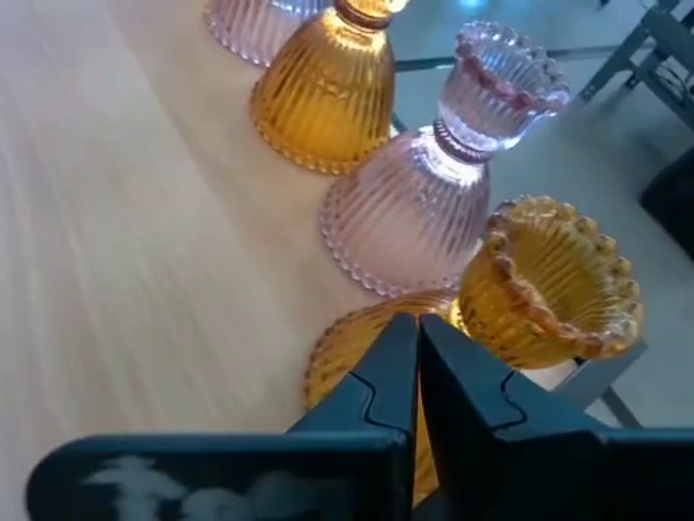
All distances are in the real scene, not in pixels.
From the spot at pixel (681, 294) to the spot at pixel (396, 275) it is 2.202 m.
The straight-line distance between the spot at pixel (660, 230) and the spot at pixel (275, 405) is 2.449 m.
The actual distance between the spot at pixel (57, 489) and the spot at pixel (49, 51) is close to 0.218 m.
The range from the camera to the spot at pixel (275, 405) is 0.151 m.
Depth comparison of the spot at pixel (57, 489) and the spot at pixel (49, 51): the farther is the spot at pixel (49, 51).
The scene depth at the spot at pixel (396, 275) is 0.184 m.
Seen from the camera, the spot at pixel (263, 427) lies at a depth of 0.147 m.
